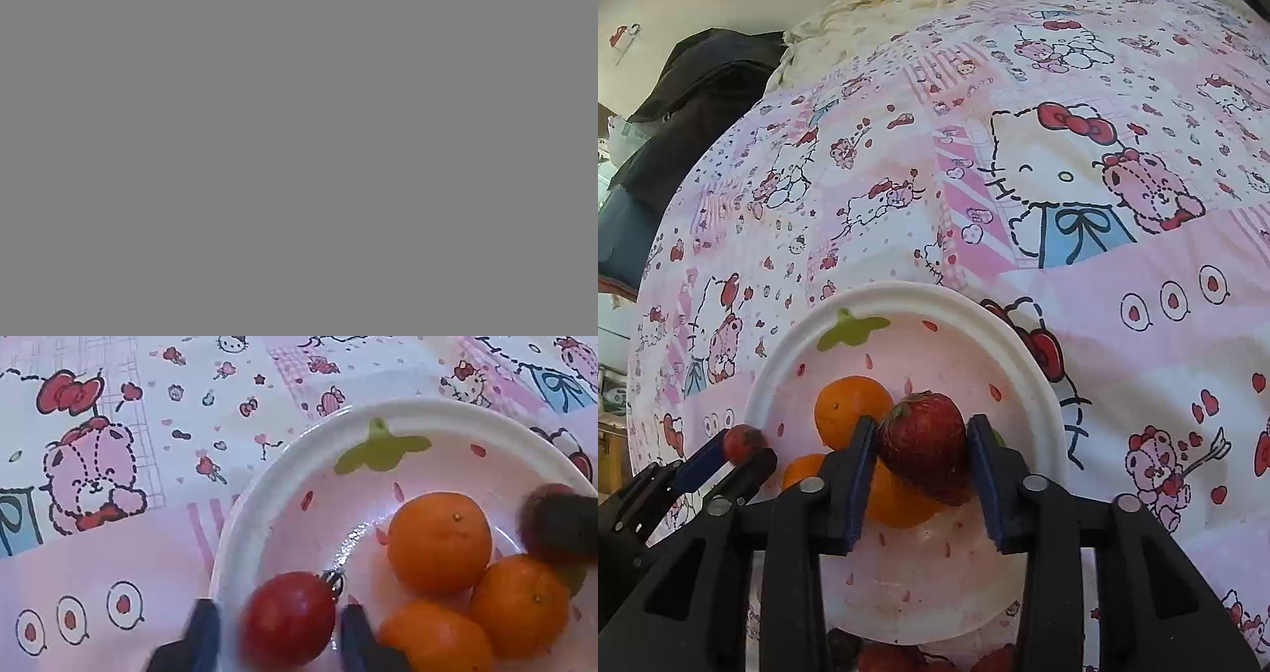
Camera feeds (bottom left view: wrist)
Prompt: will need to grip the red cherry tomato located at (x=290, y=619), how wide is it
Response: 2.6 cm

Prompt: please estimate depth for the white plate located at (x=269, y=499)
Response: 15.6 cm

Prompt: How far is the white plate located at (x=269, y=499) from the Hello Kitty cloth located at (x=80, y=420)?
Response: 10.3 cm

